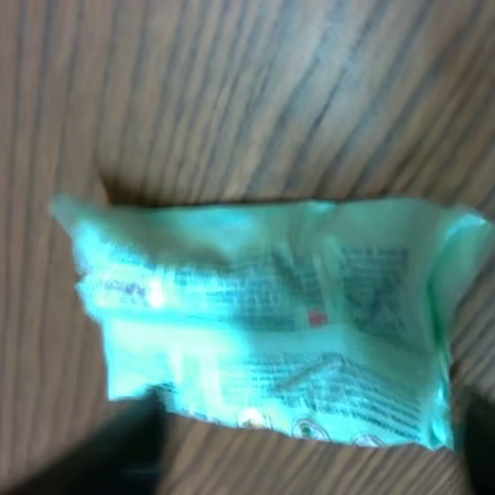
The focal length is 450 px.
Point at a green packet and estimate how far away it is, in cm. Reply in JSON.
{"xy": [268, 307], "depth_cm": 13.9}
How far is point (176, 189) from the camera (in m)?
0.145
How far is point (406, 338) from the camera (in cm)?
13.6
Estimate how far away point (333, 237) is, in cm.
13.2
